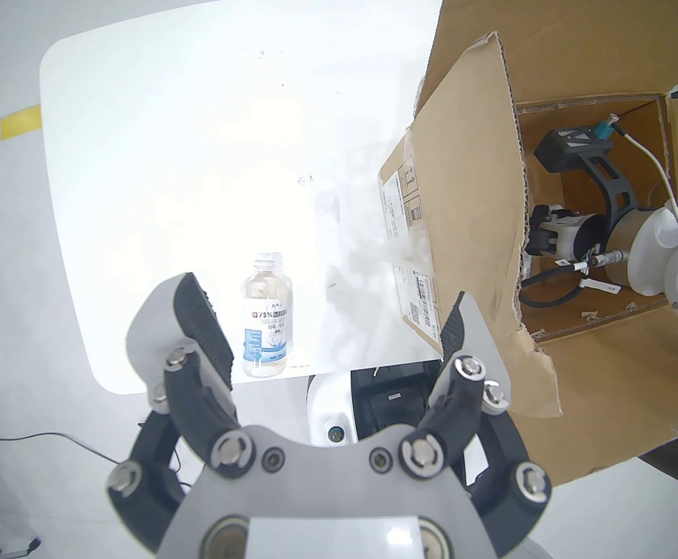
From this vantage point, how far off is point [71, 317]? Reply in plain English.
Somewhere near 1.000 m.
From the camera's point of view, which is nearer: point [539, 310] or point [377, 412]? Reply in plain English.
That would be point [539, 310].
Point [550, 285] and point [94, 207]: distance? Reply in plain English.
It's about 0.713 m.
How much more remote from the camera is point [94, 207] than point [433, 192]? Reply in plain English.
Something like 0.166 m.
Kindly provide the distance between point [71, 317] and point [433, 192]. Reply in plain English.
1.433 m or so.
